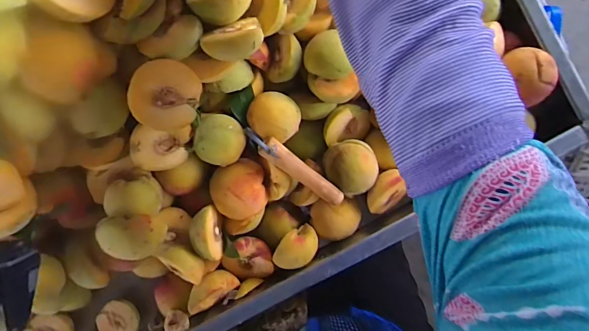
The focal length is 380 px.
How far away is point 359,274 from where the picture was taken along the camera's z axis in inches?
27.17

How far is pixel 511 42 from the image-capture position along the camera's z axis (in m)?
0.47

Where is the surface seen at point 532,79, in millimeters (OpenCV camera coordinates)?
(271, -98, 431)

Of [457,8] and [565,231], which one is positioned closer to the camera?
[565,231]

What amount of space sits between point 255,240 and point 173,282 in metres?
0.11

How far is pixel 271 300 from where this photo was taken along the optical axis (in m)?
0.46

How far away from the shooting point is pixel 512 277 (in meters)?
0.18

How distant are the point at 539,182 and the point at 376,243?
27.8 centimetres

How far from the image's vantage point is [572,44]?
1.00m

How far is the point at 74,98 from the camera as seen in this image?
12.93 inches

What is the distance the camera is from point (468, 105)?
0.20m

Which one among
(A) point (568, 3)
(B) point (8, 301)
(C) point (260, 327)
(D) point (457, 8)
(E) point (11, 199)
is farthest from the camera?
(A) point (568, 3)

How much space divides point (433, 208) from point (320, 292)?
1.805 feet

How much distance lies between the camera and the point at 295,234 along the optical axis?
0.45 m

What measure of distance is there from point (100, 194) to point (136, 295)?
0.559 ft

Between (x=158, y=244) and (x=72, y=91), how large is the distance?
7.96 inches

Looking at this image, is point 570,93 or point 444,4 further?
point 570,93

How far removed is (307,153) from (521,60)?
0.27m

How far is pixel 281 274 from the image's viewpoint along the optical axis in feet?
1.54

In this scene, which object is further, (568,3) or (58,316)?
(568,3)

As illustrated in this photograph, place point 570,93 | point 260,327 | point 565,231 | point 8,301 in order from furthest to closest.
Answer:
1. point 260,327
2. point 570,93
3. point 8,301
4. point 565,231

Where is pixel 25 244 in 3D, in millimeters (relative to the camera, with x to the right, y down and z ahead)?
(-215, 63, 302)

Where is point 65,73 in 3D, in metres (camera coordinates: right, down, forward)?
(-0.192, -0.077, 0.317)
